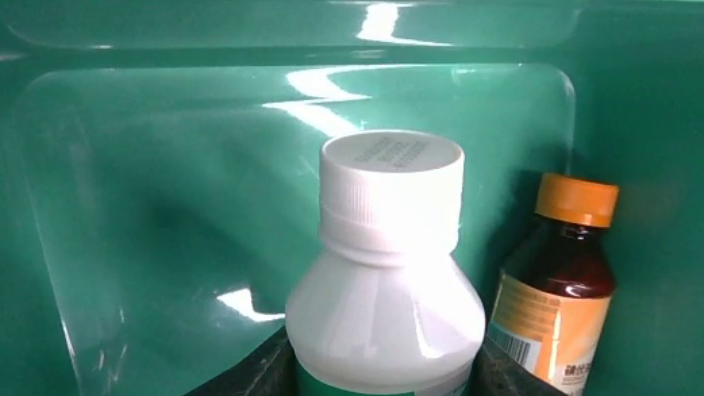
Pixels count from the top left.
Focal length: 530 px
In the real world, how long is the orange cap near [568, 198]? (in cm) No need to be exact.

about 3cm

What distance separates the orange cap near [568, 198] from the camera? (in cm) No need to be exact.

about 19cm

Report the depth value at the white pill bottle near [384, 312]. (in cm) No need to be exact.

about 11cm

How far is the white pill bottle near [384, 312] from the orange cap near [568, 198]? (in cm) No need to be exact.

about 12cm

